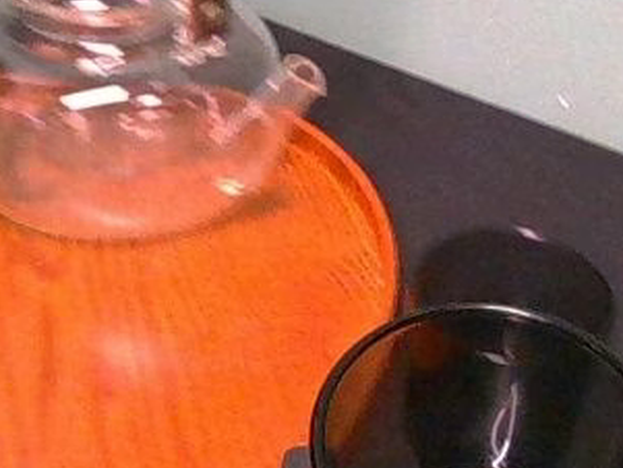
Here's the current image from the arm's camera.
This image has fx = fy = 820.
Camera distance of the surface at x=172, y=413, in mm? 283 millimetres
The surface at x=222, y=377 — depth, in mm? 296 millimetres
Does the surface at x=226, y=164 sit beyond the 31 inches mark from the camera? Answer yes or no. No
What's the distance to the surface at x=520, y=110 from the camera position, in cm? 48.5 centimetres
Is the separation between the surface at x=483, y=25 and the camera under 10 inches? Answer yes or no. No
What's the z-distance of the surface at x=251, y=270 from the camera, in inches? 13.6 inches
